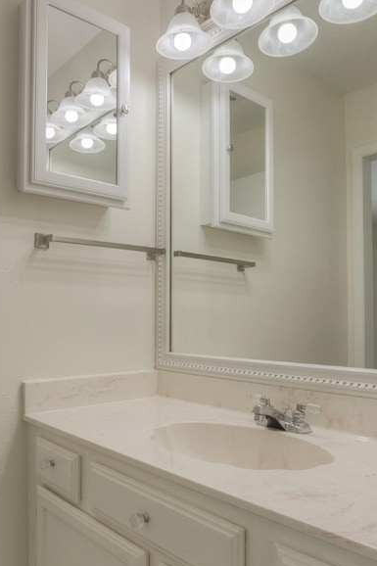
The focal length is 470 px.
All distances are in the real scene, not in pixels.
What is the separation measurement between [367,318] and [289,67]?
0.80 m

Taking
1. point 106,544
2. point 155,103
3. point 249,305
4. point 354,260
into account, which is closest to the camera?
point 106,544

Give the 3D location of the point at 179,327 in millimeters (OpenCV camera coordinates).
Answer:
(-37, 168, 1768)

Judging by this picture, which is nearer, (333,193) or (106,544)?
(106,544)

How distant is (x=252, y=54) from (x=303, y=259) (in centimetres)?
72

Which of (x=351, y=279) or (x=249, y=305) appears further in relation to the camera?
(x=249, y=305)

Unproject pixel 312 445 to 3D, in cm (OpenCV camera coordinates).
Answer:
(30, 39, 117)

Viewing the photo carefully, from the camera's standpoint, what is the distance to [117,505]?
1.06m

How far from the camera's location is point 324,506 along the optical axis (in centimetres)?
78

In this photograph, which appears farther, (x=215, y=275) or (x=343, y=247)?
(x=215, y=275)

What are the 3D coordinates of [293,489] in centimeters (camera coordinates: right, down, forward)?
(18, 36, 85)

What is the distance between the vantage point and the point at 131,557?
40.2 inches

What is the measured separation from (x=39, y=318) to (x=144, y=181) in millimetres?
686

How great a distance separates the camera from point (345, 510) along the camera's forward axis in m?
0.77

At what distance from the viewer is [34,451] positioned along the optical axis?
4.54ft

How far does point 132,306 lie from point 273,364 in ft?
1.85

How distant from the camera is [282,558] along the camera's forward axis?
760 mm

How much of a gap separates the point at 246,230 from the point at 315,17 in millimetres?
653

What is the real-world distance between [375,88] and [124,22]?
1.00 metres

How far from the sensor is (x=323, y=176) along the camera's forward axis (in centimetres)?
138

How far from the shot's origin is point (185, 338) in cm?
175

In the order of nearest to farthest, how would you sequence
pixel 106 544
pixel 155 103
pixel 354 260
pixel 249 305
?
pixel 106 544 < pixel 354 260 < pixel 249 305 < pixel 155 103

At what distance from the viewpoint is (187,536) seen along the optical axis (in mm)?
902
